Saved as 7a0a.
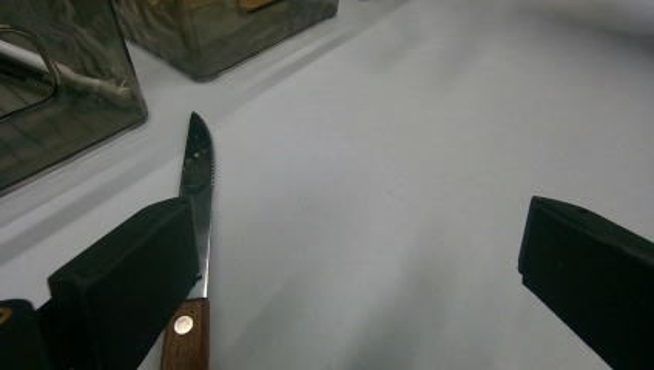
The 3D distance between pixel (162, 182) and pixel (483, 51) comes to 26 centimeters.
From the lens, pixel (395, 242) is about 15 centimeters away.
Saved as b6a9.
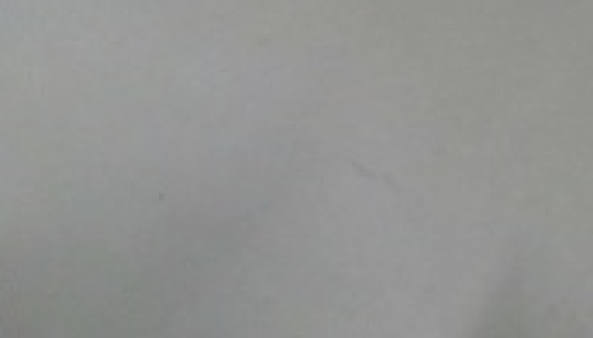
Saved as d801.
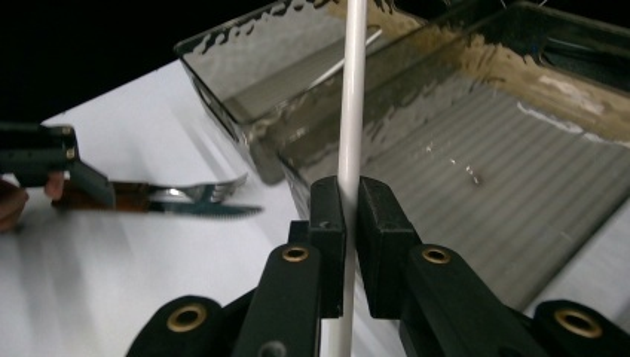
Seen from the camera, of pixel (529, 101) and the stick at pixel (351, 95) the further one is pixel (529, 101).
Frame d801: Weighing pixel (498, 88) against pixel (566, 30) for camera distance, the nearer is pixel (566, 30).
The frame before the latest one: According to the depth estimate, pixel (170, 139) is 16 centimeters from the camera.
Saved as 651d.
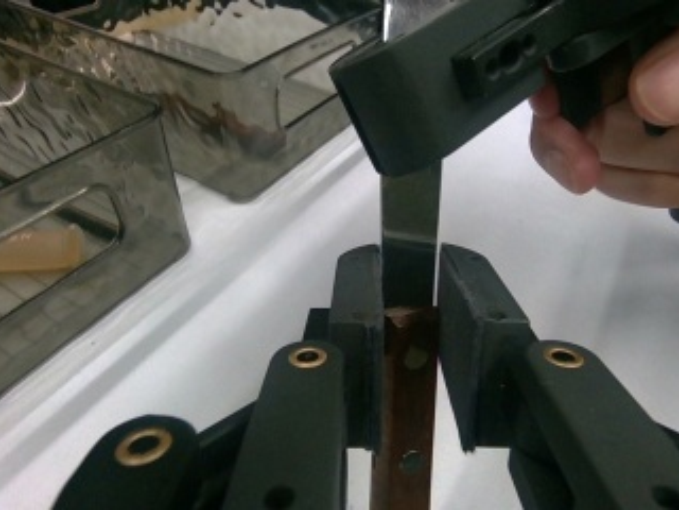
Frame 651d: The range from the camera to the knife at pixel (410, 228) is 10 centimeters.
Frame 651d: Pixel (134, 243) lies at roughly 21 centimeters from the camera.
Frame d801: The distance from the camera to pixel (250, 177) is 30 centimeters.
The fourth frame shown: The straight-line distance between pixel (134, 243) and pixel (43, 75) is 10 centimeters.
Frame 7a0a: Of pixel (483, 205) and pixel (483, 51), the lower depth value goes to pixel (483, 205).
